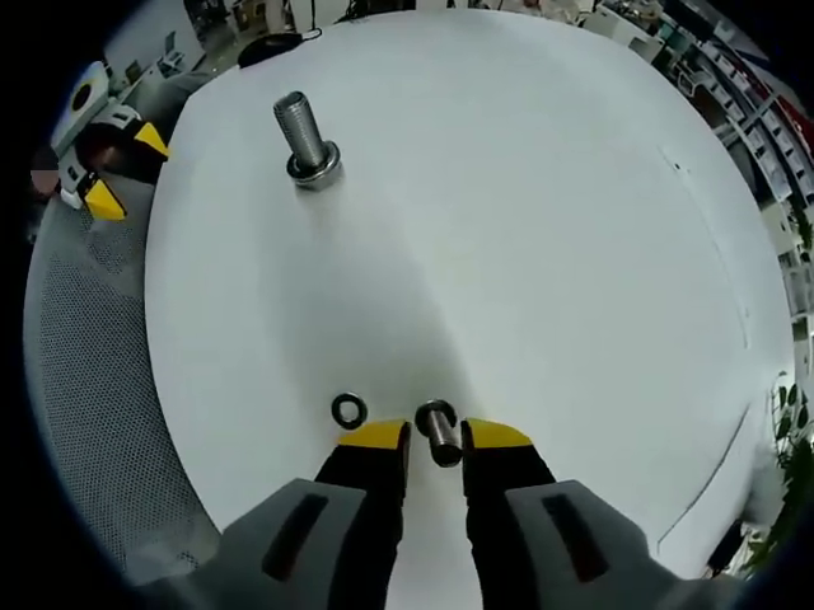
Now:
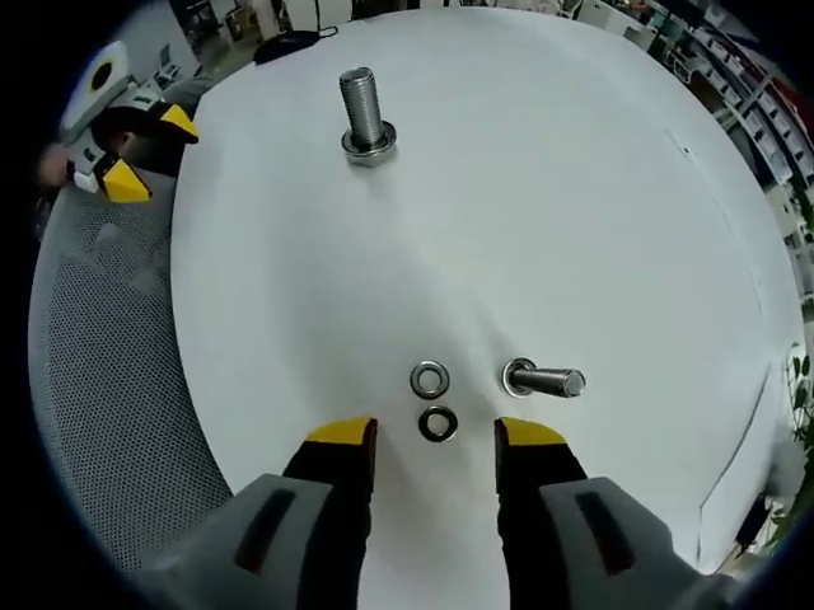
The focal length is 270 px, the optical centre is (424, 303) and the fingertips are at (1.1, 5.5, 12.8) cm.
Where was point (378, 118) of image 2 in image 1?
[319, 141]
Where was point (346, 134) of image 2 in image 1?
[294, 155]
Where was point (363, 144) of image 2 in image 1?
[307, 166]
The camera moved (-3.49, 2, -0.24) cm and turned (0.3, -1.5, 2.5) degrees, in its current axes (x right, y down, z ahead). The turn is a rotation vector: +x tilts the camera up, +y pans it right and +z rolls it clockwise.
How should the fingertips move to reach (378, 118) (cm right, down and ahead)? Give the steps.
Same point in image 1: (319, 141)
Lens distortion: too large to triangulate
Depth: about 13.5 cm
Right of the camera: about -2.8 cm
Down from the camera: about -11.4 cm
Offset = (right, down, depth) - fingertips = (-2.8, -11.4, 13.5) - (1.1, 5.5, 12.8) = (-3.9, -16.9, 0.7) cm
Is that point where the fingertips would close? no
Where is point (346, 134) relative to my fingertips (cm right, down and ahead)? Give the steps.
Same point in image 1: (294, 155)
Lens distortion: too large to triangulate
Depth: about 15.2 cm
Right of the camera: about -5.3 cm
Down from the camera: about -11.6 cm
Offset = (right, down, depth) - fingertips = (-5.3, -11.6, 15.2) - (1.1, 5.5, 12.8) = (-6.4, -17.1, 2.4) cm
Is that point where the fingertips would close? no
